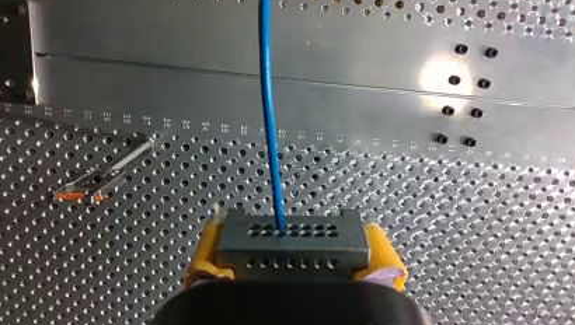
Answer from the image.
the spot at pixel 413,185 depth - 18.0 inches.
distance camera to the spot at pixel 246,76 - 16.8 inches.
camera range to the spot at pixel 25,255 - 18.8 inches.
the spot at pixel 462,81 observed depth - 16.9 inches.
estimated depth of the spot at pixel 140,84 - 16.8 inches.
depth to the spot at pixel 368,122 - 17.3 inches.
estimated depth of the spot at pixel 506,198 - 18.2 inches.
